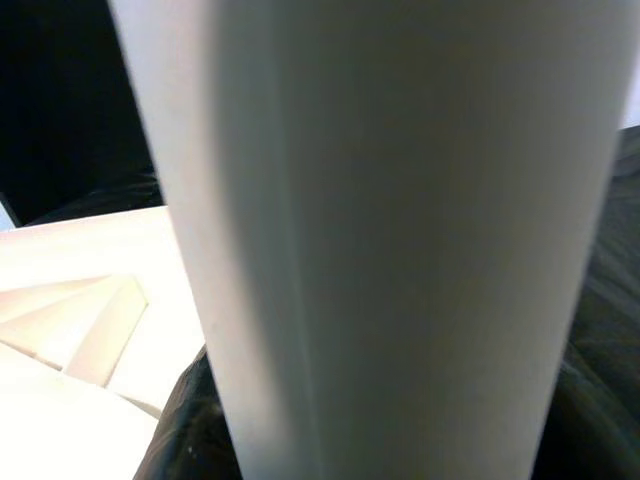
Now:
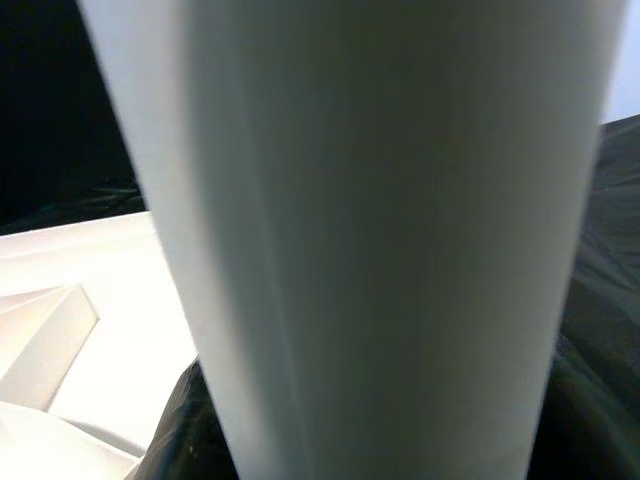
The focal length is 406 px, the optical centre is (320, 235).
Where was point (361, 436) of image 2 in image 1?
out of view
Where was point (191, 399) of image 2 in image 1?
on the gripper
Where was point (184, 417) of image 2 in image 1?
on the gripper
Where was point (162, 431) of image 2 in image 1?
on the gripper
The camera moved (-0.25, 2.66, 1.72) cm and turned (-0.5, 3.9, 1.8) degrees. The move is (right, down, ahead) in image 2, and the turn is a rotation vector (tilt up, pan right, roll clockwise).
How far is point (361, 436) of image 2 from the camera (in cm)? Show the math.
Same point in image 1: out of view, so can't triangulate
Depth ≈ 5.8 cm
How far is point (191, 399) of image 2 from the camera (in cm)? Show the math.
Same point in image 1: it moves with the camera, so can't triangulate
Depth ≈ 6.8 cm
